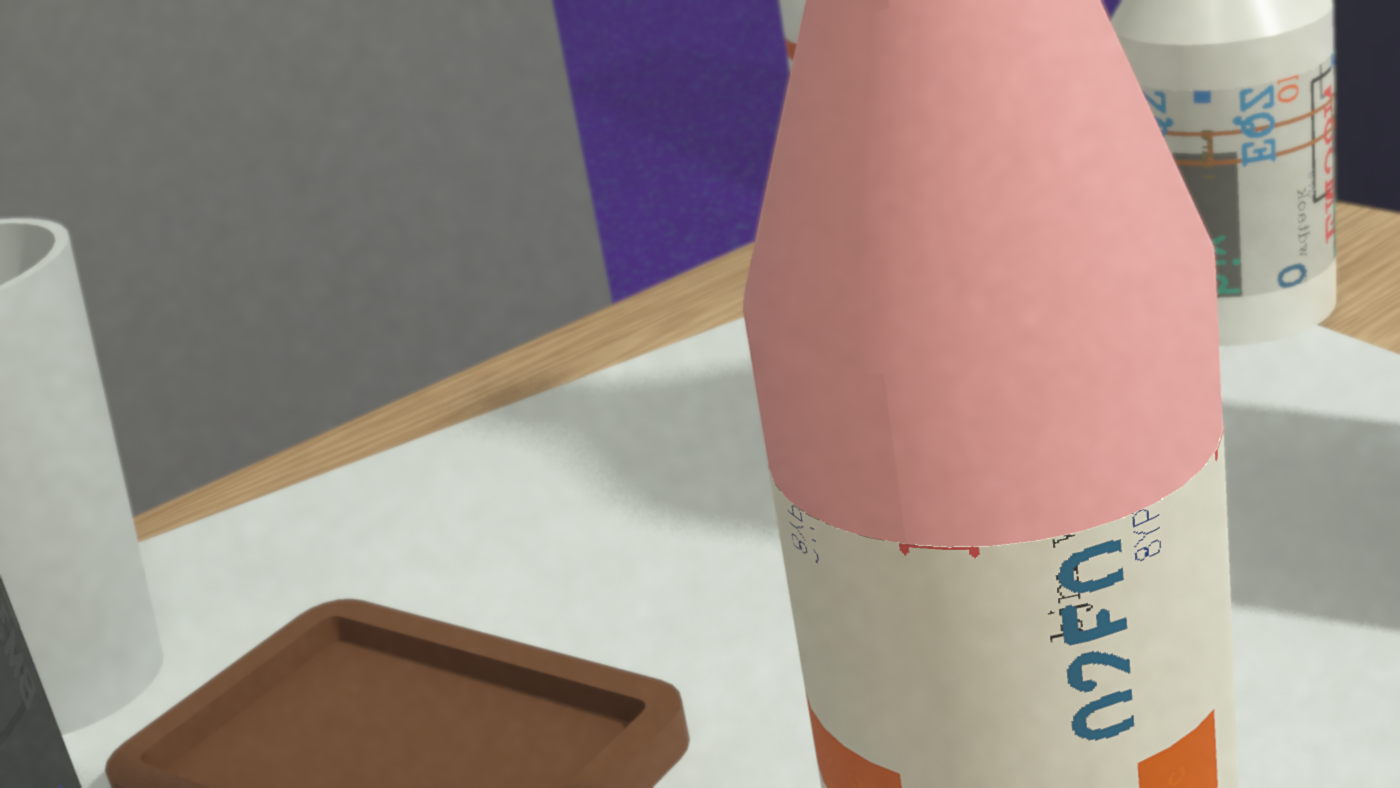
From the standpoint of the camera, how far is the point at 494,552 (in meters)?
0.470

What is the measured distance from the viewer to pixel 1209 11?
1.554ft

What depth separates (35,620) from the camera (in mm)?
409

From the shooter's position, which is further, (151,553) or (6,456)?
(151,553)

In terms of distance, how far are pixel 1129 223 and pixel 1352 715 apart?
7.37 inches

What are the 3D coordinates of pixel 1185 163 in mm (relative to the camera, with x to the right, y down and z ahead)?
(133, -63, 490)

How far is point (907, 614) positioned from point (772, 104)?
3.136 metres

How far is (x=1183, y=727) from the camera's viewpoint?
0.762 ft

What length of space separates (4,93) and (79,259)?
83 mm

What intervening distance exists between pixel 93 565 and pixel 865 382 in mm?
263

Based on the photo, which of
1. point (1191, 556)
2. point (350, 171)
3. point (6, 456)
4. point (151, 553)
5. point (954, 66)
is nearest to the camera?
point (954, 66)

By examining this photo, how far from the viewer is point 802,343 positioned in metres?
0.215

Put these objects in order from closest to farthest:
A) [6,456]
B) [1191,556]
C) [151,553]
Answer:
[1191,556]
[6,456]
[151,553]

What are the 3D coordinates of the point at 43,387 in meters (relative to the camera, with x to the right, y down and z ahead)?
(-0.144, -0.001, 0.393)

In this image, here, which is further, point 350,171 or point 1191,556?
point 350,171

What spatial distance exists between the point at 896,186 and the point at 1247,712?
20.0 cm

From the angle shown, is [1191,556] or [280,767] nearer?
[1191,556]

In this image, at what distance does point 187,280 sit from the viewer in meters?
0.867

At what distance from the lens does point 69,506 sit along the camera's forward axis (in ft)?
1.331

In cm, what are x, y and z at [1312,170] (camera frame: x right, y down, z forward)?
(16.8, -6.1, 49.2)

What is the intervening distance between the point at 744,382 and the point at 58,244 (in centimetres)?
21.1

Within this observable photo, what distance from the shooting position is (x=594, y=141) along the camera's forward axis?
129.05 inches

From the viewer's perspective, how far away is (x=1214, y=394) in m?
0.223
